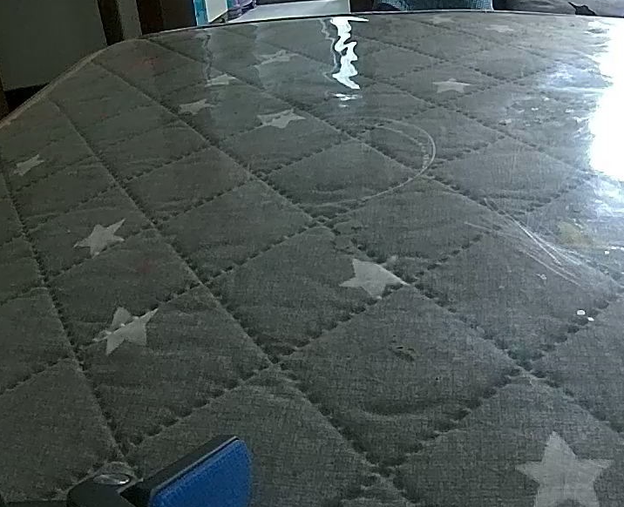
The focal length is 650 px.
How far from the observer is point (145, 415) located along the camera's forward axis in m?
0.187

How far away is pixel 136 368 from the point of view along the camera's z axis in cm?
20.4

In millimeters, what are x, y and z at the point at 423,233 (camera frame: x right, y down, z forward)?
(42, -8, 243)

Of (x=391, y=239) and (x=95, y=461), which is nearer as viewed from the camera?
(x=95, y=461)

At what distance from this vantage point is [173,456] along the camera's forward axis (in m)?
0.172

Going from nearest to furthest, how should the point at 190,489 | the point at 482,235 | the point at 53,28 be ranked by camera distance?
the point at 190,489 < the point at 482,235 < the point at 53,28

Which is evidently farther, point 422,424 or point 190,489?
point 422,424

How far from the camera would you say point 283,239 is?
0.253 meters

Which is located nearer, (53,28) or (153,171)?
(153,171)

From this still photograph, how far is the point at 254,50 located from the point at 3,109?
1.612m

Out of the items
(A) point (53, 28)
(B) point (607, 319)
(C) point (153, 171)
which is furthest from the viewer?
(A) point (53, 28)

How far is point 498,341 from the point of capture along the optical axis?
18.8cm

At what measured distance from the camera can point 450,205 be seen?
25.6 centimetres

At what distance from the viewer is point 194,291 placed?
234 mm

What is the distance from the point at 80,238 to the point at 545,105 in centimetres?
24.6

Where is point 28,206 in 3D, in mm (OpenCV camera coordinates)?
(-152, -26, 320)

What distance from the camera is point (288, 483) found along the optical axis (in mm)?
159

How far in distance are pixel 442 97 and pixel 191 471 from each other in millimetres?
285

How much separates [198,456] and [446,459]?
67 millimetres

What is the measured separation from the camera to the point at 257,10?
3499mm

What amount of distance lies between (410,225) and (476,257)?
0.110 ft

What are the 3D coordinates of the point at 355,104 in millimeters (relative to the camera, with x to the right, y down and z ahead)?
(22, -83, 356)

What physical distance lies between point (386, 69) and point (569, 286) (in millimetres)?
239
